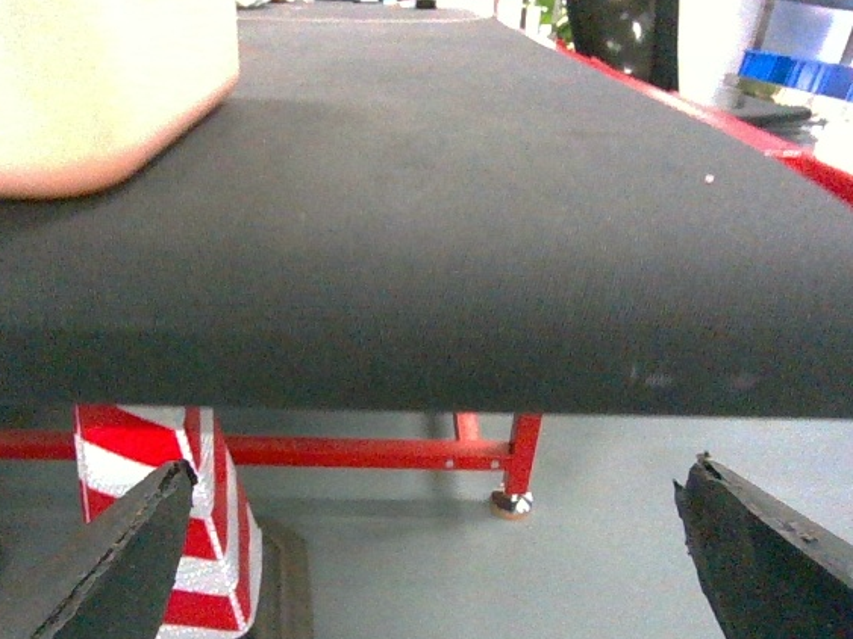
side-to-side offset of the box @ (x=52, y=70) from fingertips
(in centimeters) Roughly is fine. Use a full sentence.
To be in line with the box @ (x=52, y=70), the fingertips should slide 14 cm left.
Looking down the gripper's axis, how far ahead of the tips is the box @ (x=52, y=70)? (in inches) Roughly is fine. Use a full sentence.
Looking down the gripper's axis, the fingertips are behind the box @ (x=52, y=70) by 7 in.
